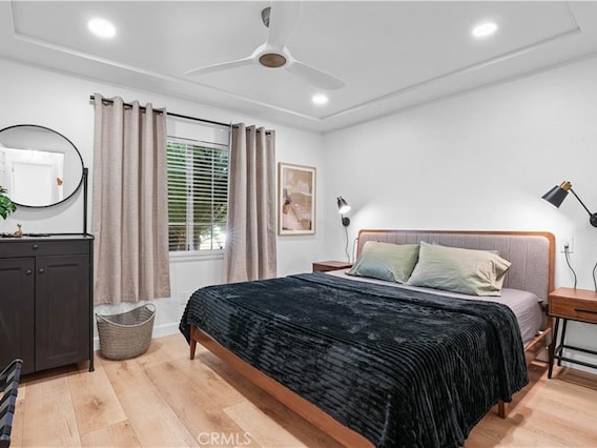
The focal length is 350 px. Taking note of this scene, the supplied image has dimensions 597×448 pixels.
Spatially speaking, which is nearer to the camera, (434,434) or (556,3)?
(434,434)

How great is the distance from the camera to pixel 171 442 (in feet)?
6.22

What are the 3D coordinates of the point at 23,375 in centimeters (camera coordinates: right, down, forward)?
(-206, 114, 262)

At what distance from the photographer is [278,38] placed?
1.95m

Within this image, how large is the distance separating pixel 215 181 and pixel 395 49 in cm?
237

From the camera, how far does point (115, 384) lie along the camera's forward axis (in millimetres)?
2546

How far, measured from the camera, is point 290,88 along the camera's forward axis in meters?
3.51

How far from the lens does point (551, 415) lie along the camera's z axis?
7.00ft

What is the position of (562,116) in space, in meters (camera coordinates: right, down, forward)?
(2.21, -0.90, 2.88)

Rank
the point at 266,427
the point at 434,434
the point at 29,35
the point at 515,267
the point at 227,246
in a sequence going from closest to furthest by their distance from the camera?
the point at 434,434 → the point at 266,427 → the point at 29,35 → the point at 515,267 → the point at 227,246

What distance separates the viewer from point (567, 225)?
286 centimetres

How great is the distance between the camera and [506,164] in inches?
127

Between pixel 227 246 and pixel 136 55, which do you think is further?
pixel 227 246

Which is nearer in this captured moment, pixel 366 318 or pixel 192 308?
pixel 366 318

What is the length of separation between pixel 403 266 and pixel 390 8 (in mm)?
2153

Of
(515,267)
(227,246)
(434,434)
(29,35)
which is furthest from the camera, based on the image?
(227,246)

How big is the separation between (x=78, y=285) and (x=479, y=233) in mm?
3561

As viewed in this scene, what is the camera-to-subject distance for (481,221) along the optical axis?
11.1 ft

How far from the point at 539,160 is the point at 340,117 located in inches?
87.8

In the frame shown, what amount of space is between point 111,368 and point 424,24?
353cm

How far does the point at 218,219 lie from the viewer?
408 centimetres

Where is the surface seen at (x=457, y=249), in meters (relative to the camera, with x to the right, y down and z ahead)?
(1.44, 0.23, 3.13)

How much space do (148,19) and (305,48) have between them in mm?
1138
